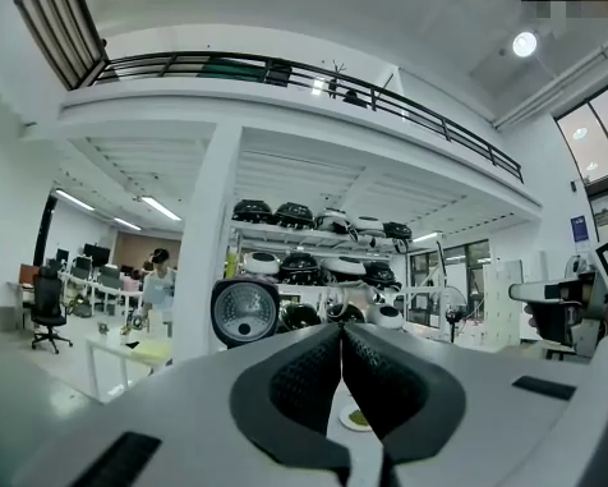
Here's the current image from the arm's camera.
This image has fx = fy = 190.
- Depth estimate for the raised lid at (244, 312), please. (in feet)
- about 2.5 feet
- Depth estimate for point (385, 100), please. (in feet)
- about 6.7 feet
- Depth estimate for point (173, 201), please. (in feet)
- about 13.1 feet
- Depth estimate for point (207, 131), please. (in feet)
- about 5.0 feet
- Depth estimate for point (391, 143), please. (in feet)
- about 5.5 feet
- Depth estimate for point (219, 274), please. (in feet)
- about 4.5 feet
- What is the depth value of point (459, 276)? (in feet)
- about 15.0 feet
- What distance is point (317, 73) from the camera at? (in feet)
- about 6.5 feet
